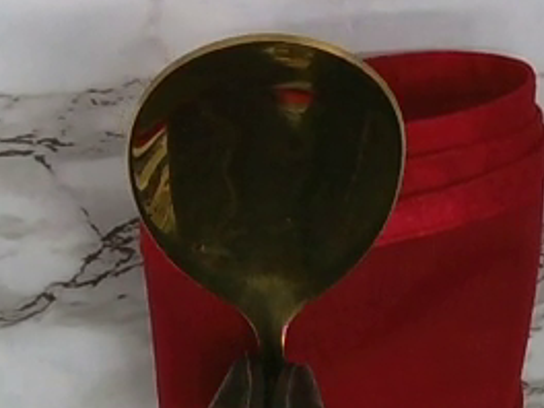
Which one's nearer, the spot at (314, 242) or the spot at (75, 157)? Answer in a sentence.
Comparing the spot at (314, 242) and the spot at (75, 157), the smaller distance from the camera belongs to the spot at (314, 242).

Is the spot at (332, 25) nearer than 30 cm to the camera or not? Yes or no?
Yes.

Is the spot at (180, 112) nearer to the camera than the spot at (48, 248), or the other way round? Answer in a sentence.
The spot at (48, 248) and the spot at (180, 112) differ in depth, and the closer of them is the spot at (180, 112).

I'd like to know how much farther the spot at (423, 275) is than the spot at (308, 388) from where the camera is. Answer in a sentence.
The distance from the camera to the spot at (423, 275) exceeds that to the spot at (308, 388) by 2.9 cm.

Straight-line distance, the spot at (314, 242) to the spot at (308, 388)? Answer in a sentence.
The actual distance between the spot at (314, 242) and the spot at (308, 388) is close to 2.3 cm.

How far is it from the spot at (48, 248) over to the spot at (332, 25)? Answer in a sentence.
As the crow flies, the spot at (48, 248) to the spot at (332, 25) is 7.0 cm.

